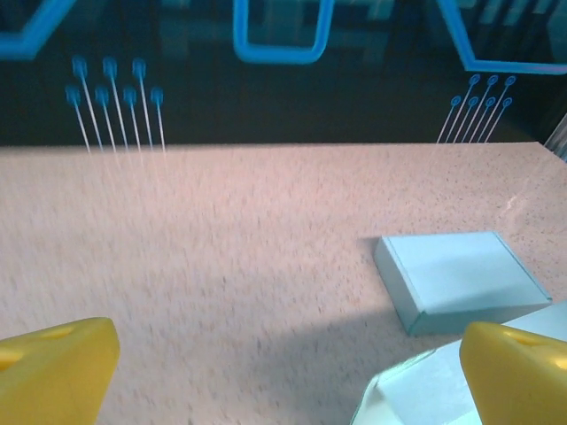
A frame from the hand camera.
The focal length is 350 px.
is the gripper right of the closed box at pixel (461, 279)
no
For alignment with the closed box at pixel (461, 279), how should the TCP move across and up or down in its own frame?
The gripper should go 18.1 centimeters to the right and 15.4 centimeters down.
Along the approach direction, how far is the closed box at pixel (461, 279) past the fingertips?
Close to 22.4 centimeters.
